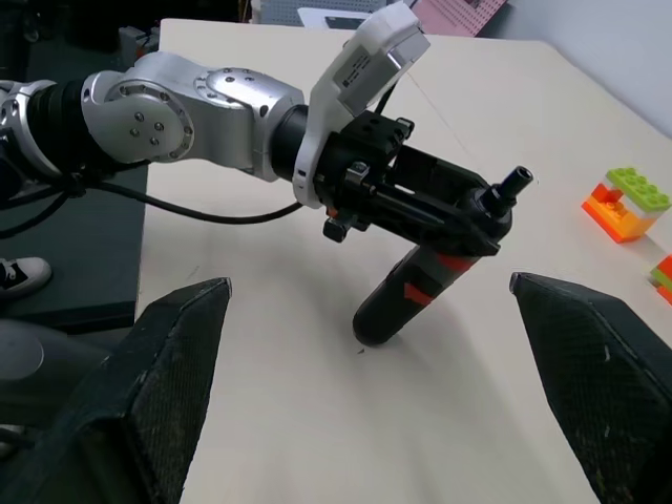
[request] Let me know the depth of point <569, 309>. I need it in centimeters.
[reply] 7.9 cm
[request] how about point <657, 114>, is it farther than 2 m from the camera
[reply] No
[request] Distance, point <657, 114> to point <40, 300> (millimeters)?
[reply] 1297 mm
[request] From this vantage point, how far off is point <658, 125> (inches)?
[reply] 26.1 in
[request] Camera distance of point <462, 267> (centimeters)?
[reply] 22.7 cm
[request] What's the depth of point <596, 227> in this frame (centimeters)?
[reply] 45.6 cm
